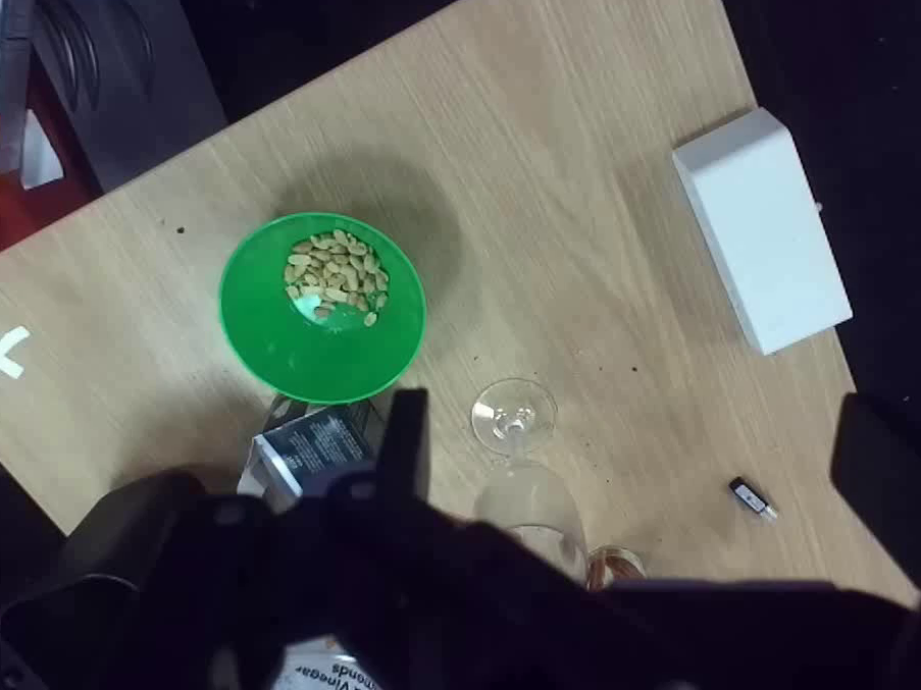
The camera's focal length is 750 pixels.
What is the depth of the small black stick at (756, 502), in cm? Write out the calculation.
Actual size ≈ 5.7 cm
Edges: (731, 481), (775, 518)
Size in the image = √((775 − 731)² + (518 − 481)²) = 57 px
Depth = focal length × actual size / size in the image = 750 × 5.7 / 57 = 75.0 cm
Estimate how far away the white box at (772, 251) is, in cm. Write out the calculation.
Actual size ≈ 17.8 cm
Edges: (722, 125), (806, 337)
Size in the image = √((806 − 722)² + (337 − 125)²) = 228 px
Depth = focal length × actual size / size in the image = 750 × 17.8 / 228 = 58.6 cm
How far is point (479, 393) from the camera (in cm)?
66.7
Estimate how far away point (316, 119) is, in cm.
57.5
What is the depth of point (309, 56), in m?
1.189
